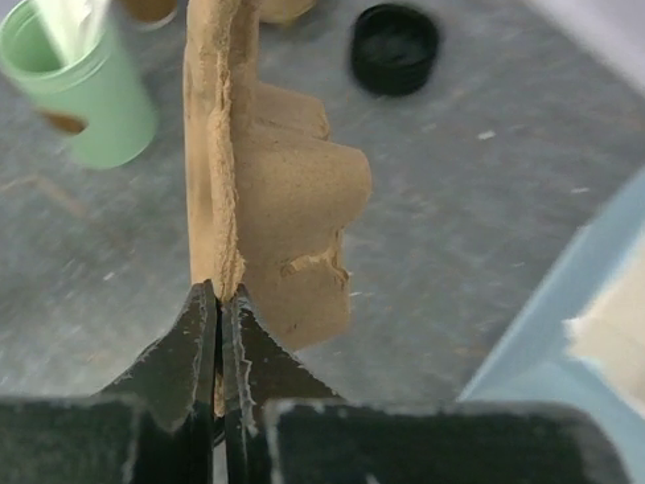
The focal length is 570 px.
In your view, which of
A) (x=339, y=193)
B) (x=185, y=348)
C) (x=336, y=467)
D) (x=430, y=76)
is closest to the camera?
(x=336, y=467)

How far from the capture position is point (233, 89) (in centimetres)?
12.6

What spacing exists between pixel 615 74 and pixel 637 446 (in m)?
0.452

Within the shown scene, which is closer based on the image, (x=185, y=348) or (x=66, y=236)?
(x=185, y=348)

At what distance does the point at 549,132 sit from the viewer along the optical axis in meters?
0.597

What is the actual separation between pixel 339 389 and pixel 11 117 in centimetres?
48.0

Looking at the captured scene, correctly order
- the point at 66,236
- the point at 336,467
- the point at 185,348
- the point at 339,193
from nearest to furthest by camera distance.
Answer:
the point at 336,467, the point at 185,348, the point at 339,193, the point at 66,236

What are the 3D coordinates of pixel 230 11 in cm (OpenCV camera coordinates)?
(-1.9, -4.7, 11.5)

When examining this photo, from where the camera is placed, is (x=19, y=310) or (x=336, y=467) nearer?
(x=336, y=467)

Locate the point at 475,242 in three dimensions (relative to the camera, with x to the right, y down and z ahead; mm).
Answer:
(137, 0, 555)

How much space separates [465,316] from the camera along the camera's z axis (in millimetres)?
529

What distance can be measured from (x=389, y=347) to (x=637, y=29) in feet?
1.330

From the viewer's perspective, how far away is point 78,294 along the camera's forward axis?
537mm

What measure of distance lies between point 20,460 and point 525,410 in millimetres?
29

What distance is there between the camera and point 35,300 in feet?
1.754

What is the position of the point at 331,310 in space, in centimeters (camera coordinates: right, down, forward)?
(0.2, 2.1, 18.1)

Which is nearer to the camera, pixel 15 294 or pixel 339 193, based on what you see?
pixel 339 193

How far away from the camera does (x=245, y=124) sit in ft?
0.434

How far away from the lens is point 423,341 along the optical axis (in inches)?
20.47

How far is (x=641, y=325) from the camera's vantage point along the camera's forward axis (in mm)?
515

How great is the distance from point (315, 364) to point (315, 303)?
352mm

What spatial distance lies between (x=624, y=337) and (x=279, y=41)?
1.462 feet

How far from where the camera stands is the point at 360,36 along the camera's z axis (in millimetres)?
589
